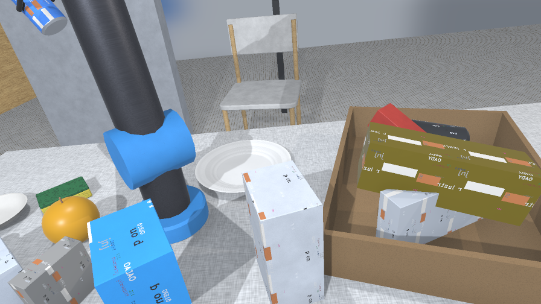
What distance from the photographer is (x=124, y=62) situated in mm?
404

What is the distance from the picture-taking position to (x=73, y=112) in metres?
2.080

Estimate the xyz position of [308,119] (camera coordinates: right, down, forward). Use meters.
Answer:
(0.306, -0.267, 2.589)

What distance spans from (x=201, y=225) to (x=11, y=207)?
1.343ft

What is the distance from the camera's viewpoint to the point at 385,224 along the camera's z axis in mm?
435

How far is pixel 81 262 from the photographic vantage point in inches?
16.61

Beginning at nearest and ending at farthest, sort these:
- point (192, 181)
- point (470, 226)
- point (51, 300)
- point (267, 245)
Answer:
point (267, 245) → point (51, 300) → point (470, 226) → point (192, 181)

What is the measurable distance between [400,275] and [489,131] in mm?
429

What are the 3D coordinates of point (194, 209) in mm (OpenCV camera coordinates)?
(-123, 94, 520)

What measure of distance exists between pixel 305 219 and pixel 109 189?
1.626 ft

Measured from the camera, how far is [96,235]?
29.7 centimetres

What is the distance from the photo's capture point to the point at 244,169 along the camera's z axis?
2.178 feet

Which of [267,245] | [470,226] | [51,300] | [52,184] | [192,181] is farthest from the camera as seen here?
[52,184]

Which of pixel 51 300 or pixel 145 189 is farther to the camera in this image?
pixel 145 189

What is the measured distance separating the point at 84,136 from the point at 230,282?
2.136m

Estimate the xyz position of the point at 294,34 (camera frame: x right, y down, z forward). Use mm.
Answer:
(144, -694, 1885)

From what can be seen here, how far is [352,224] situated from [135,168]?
332 mm

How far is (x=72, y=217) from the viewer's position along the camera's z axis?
1.606 feet

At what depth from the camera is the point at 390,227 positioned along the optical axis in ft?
1.396

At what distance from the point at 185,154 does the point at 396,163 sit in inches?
11.61

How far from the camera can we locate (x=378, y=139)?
0.416 m

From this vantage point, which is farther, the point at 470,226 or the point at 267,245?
the point at 470,226
